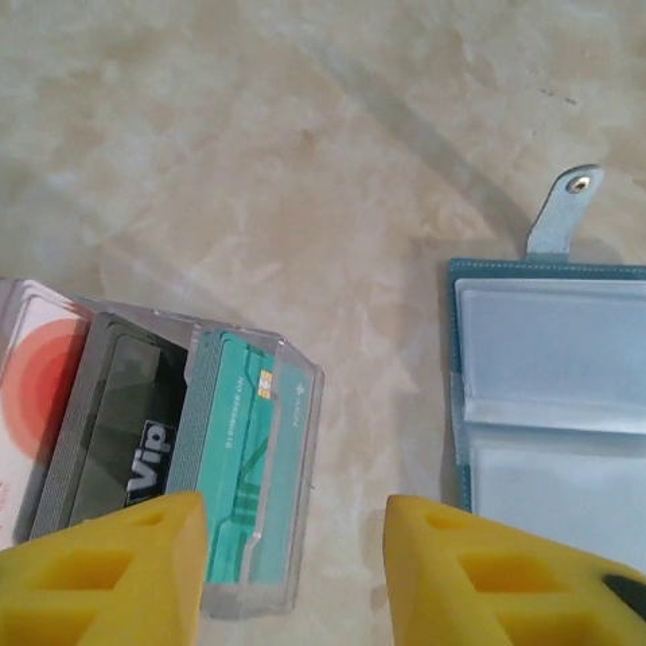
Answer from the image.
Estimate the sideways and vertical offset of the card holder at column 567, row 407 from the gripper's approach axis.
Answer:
Move the gripper 120 millimeters to the right and 62 millimeters down.
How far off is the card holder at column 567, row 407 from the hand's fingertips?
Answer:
I'd put it at 184 millimeters.
